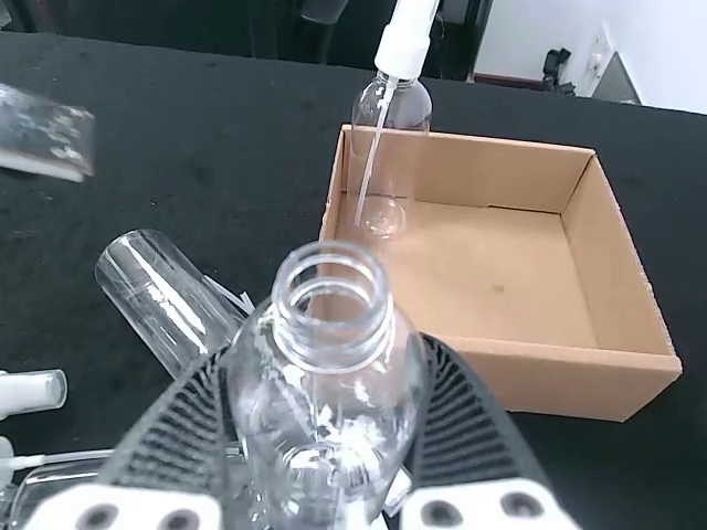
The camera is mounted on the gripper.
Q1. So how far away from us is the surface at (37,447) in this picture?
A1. 8.7 in

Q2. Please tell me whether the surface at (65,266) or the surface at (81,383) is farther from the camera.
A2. the surface at (65,266)

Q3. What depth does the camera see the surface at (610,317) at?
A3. 9.9 in

